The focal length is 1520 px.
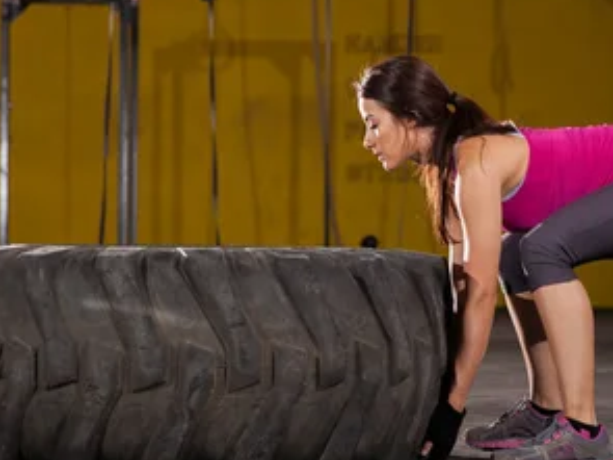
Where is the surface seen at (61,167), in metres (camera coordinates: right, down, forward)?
(-1.33, -0.34, 8.28)

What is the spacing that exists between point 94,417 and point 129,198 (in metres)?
3.57

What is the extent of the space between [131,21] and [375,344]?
3634mm

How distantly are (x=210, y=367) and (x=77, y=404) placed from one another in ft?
0.70

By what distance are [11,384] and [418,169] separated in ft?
2.52

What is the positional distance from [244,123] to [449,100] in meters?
5.84

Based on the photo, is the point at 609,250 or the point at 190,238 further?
the point at 190,238

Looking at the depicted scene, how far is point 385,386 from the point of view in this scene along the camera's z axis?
234cm

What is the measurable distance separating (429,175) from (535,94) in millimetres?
5897

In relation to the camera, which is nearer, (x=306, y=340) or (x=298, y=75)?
(x=306, y=340)

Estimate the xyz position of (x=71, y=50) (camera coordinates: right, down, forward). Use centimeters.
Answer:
(-127, -97, 828)

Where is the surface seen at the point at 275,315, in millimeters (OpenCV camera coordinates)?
(-47, 130, 2320)

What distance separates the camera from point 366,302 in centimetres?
235

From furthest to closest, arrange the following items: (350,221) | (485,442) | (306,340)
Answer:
(350,221)
(485,442)
(306,340)

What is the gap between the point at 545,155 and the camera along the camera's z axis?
252cm

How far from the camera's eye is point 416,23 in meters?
8.30

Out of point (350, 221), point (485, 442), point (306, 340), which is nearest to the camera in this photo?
point (306, 340)

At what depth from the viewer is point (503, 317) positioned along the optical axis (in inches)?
293

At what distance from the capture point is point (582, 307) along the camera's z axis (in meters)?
2.42

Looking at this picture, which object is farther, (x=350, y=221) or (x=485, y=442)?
(x=350, y=221)

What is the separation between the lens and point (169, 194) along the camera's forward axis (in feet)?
27.2

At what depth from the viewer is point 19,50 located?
8270 mm

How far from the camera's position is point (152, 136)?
8.27 meters
